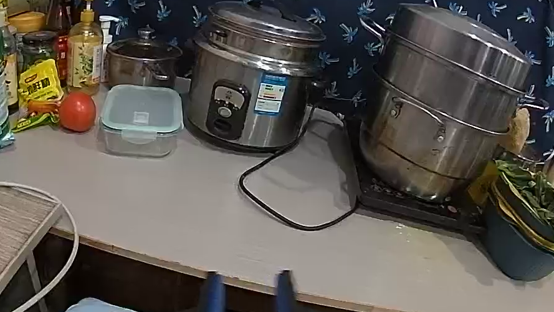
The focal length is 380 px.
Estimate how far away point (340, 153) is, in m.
0.838
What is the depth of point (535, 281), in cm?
58.8
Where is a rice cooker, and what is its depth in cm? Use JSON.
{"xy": [255, 76], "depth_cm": 64.4}
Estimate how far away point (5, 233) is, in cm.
40.4
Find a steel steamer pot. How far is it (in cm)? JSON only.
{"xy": [446, 96], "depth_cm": 53.8}
